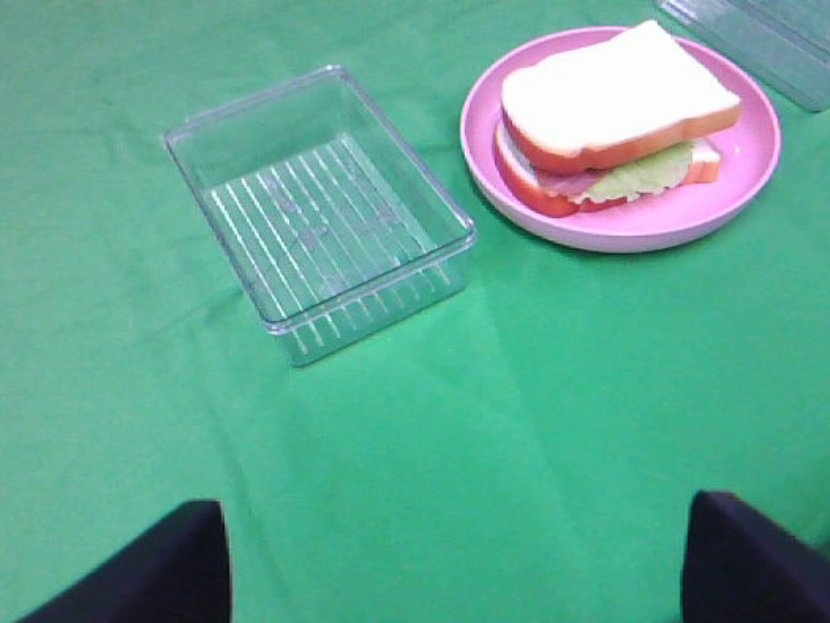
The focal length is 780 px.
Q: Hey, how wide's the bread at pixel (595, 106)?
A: 13.5 cm
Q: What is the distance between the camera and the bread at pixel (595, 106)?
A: 49.8 cm
